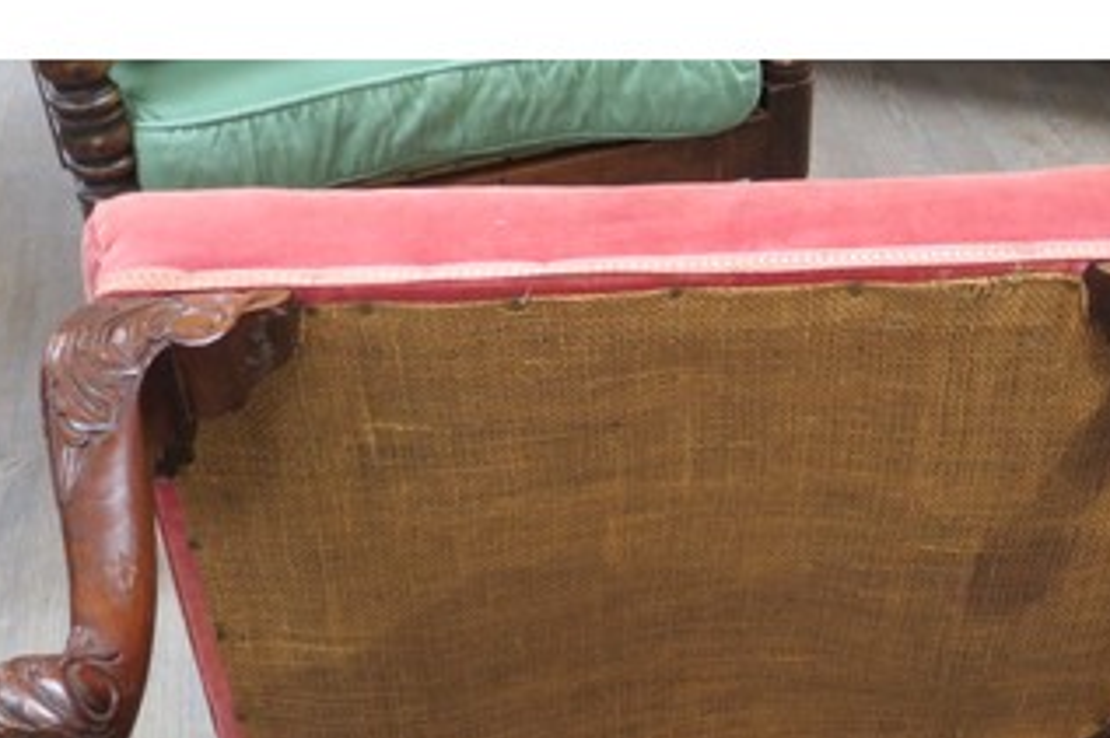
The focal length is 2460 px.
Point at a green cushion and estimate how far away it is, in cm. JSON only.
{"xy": [407, 117], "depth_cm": 173.5}
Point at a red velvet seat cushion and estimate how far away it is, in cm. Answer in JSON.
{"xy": [663, 229], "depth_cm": 122.6}
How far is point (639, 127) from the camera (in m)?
1.805
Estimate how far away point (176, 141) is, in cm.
168.3
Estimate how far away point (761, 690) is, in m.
1.484
